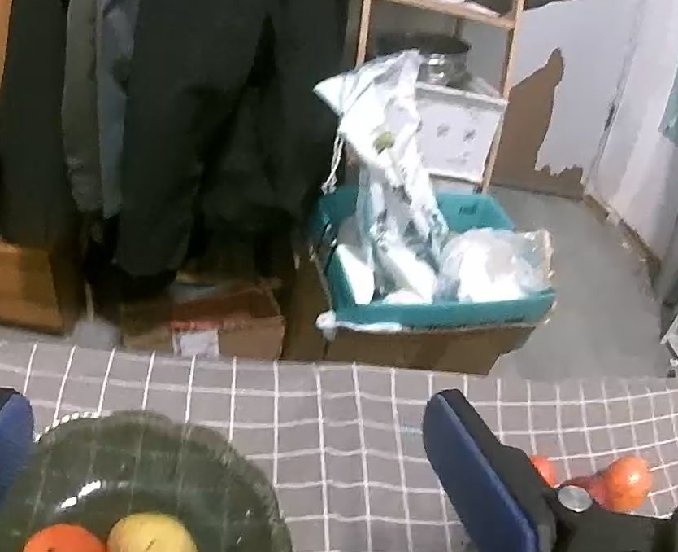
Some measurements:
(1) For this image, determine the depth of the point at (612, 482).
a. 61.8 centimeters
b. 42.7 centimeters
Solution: b
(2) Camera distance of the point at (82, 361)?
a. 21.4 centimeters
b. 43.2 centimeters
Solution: b
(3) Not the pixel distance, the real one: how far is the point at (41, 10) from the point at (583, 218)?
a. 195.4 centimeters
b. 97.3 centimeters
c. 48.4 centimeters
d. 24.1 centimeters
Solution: a
